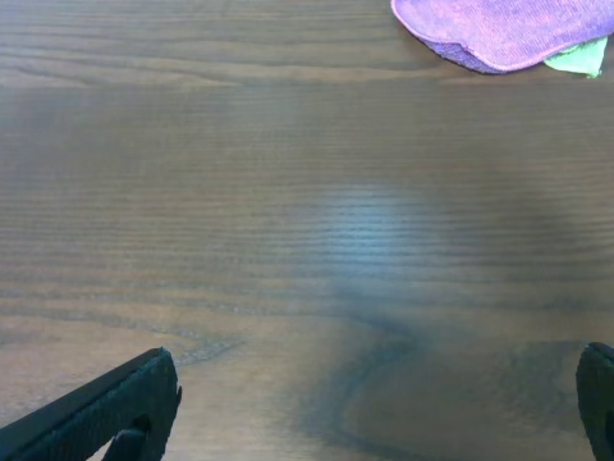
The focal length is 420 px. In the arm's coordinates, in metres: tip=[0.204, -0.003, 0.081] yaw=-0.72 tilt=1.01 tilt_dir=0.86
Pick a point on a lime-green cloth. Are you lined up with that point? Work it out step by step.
Lime-green cloth: at (578, 59)
Where the gripper would land, going straight down: (371, 435)
Error right in the image: about 0.146 m
Error up in the image: about 0.240 m
Image right, in the arm's axes = (cos(yaw), sin(yaw)) = (cos(-0.72), sin(-0.72)) = (0.752, -0.659)
Image up, in the arm's axes = (-sin(yaw), cos(yaw)) = (0.659, 0.752)
Move = error right * image right + error up * image up = 0.146 * (0.752, -0.659) + 0.240 * (0.659, 0.752) = (0.268, 0.084) m
New position = tip + move = (0.204, -0.003) + (0.268, 0.084) = (0.472, 0.081) m
Distance to move = sqrt(0.268^2 + 0.084^2) = 0.281 m
Lined up (within 0.02 m)? 0.281 >= 0.02, so no
